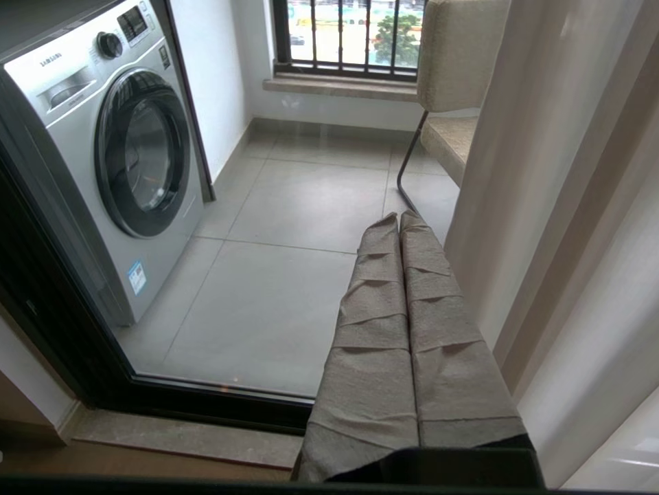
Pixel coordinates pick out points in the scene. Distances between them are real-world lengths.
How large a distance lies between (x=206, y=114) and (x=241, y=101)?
0.363 meters

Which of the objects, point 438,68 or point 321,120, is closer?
point 438,68

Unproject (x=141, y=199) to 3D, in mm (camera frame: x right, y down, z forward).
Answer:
(-528, -135, 1286)

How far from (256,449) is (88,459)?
413mm

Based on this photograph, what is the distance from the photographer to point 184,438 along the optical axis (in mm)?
1134

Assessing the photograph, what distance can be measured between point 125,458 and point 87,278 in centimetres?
45.4

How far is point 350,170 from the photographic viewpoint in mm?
1923

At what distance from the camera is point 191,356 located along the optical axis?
1354 millimetres

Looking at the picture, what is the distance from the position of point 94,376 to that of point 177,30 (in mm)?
1054

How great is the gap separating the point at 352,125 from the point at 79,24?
4.151 feet

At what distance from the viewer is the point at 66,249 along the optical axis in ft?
3.461

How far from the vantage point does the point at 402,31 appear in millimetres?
1897

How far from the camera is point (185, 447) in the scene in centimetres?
111.8

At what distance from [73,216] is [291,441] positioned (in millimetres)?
756

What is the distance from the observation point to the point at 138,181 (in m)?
1.266

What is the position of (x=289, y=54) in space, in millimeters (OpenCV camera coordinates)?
(-177, -870, 2014)

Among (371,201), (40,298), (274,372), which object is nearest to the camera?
(40,298)

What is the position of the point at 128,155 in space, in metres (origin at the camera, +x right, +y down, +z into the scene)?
(-0.532, -0.244, 1.209)

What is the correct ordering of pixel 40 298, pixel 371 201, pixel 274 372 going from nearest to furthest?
pixel 40 298, pixel 274 372, pixel 371 201

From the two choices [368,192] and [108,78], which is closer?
[108,78]

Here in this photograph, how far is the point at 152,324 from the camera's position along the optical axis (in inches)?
56.52

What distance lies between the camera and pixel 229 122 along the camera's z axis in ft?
6.240

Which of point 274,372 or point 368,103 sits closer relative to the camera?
point 274,372
